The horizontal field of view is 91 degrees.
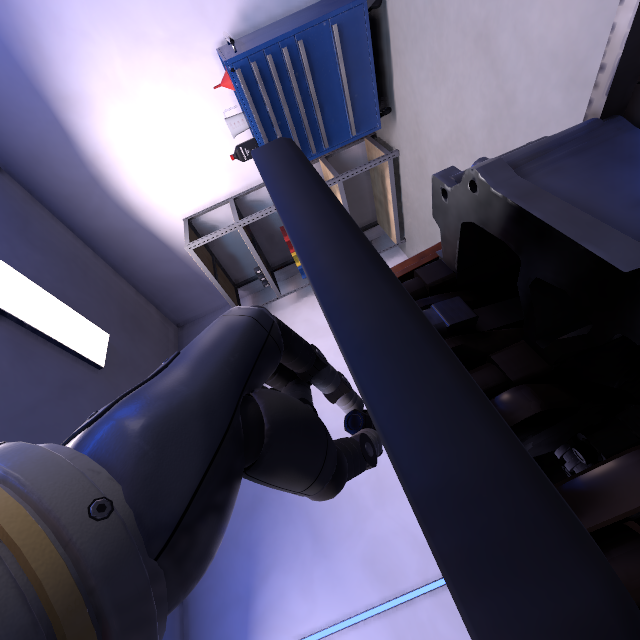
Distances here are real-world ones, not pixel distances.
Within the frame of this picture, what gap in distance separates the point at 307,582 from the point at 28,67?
11.285 feet

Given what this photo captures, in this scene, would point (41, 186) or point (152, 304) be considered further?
point (152, 304)

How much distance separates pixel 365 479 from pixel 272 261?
7.304ft

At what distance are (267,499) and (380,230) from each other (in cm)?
278.4

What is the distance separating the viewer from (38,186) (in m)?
2.22

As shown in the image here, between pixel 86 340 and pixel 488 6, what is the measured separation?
2.73 metres

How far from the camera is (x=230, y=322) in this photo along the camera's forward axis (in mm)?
122

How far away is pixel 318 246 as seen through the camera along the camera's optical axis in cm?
9.1

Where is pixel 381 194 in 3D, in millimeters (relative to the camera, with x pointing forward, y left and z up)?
(2848, -561, 1146)

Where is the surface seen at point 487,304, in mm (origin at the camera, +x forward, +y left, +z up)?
(210, -113, 10)

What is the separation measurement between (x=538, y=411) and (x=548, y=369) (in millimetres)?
28

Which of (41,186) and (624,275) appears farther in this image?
(41,186)

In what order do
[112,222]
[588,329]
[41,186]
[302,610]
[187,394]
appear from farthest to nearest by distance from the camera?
[112,222] → [41,186] → [302,610] → [588,329] → [187,394]

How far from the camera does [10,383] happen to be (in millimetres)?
1553

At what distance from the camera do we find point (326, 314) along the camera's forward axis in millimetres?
76

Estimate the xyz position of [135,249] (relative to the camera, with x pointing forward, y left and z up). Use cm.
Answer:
(275.6, 163.0, 62.3)

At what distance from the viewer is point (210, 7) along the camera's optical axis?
6.104ft

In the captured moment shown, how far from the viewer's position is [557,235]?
0.12 meters

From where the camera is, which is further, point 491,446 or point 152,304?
point 152,304

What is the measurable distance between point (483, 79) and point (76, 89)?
2.32 m

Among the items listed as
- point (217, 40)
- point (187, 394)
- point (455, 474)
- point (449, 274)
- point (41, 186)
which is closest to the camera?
point (455, 474)

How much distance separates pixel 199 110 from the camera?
2.19 m

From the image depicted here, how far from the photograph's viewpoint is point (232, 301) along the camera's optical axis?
9.551ft
